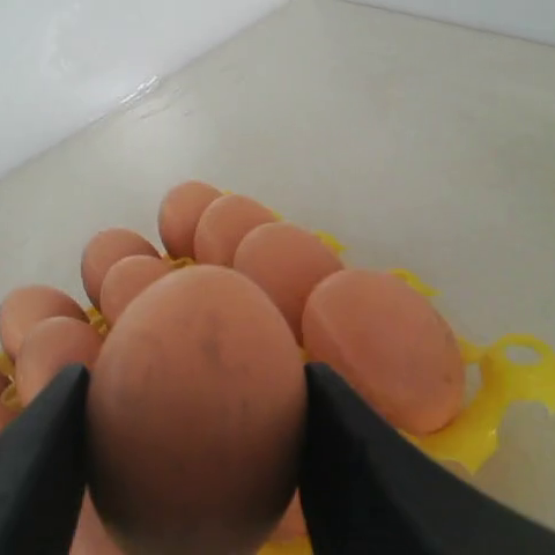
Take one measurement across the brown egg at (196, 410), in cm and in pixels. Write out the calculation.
Actual span: about 3.8 cm
Edge pixels: (87, 410), (304, 410)
Span in the image = 304 - 87 = 217 px
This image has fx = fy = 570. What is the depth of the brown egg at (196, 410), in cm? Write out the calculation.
Distance = focal length * actual span / span in the image = 570 * 3.8 / 217 = 10.0 cm
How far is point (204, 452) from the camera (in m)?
0.092
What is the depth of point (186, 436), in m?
0.092
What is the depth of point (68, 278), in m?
0.447
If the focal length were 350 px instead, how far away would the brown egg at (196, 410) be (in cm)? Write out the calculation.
Distance = focal length * actual span / span in the image = 350 * 3.8 / 217 = 6.1 cm
